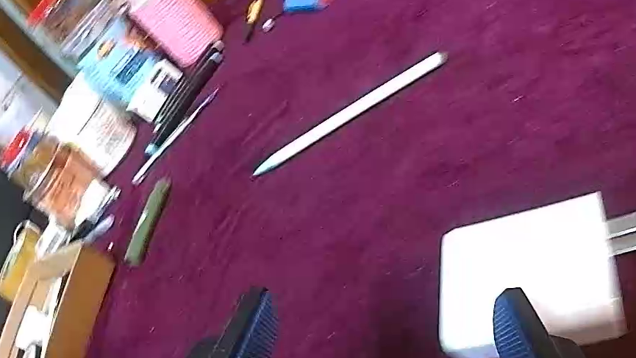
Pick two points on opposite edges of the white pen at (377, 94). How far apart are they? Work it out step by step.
Actual span: about 15.3 cm
Edge pixels: (254, 172), (445, 53)
Span in the image = sqrt((445 - 254)^2 + (172 - 53)^2) = 225 px
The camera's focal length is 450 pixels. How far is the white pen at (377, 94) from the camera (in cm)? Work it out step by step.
Depth = focal length * actual span / span in the image = 450 * 15.3 / 225 = 30.6 cm
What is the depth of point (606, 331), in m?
0.122
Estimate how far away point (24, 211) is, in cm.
119.5
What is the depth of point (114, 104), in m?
0.547
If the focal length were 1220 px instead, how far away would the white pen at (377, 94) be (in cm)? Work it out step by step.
Depth = focal length * actual span / span in the image = 1220 * 15.3 / 225 = 83.0 cm
